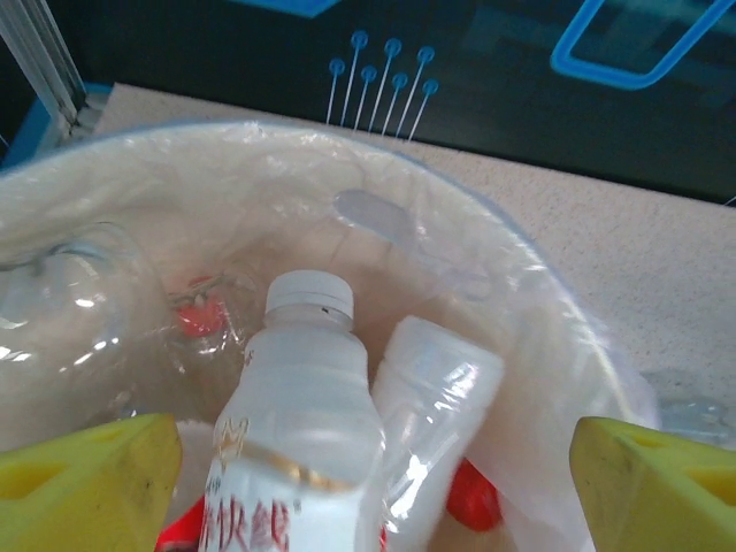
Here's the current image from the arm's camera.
**Of two statements, 'the bin @ (495, 230) is left of the centre' and 'the bin @ (495, 230) is right of the centre', which is true, the first or the second?
1. the first
2. the second**
2. the second

**Does the left side of the frame lie nearer to the bin @ (495, 230) than the right side does?
1. yes
2. no**
2. no

